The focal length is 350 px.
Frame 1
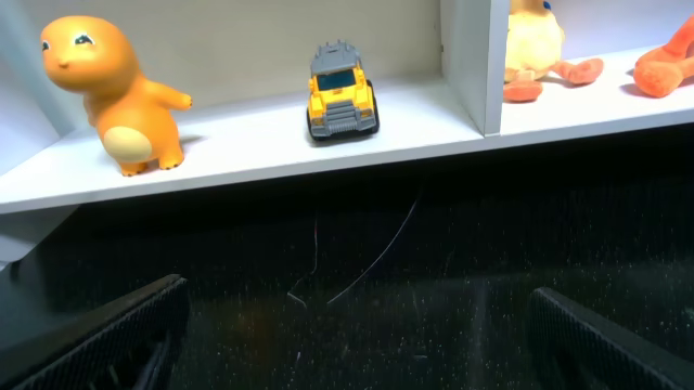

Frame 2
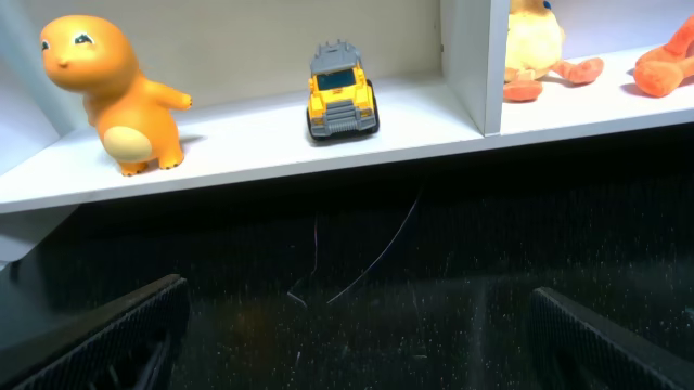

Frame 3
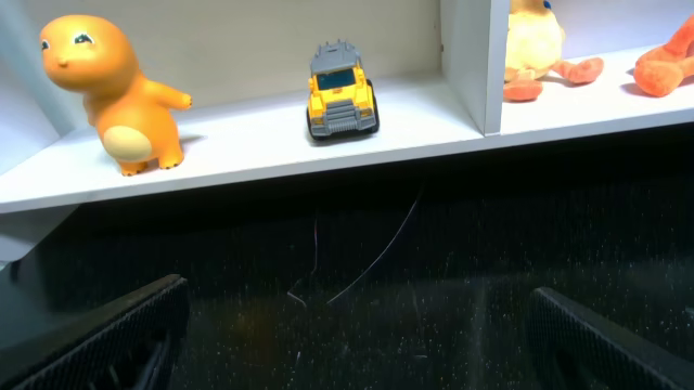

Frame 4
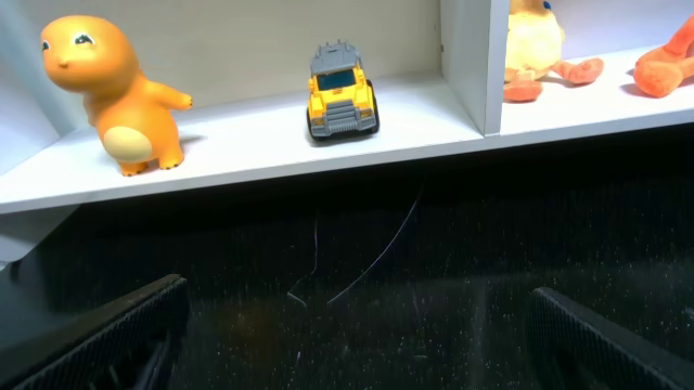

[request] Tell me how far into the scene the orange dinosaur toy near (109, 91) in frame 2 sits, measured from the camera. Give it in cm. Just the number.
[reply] 29.4
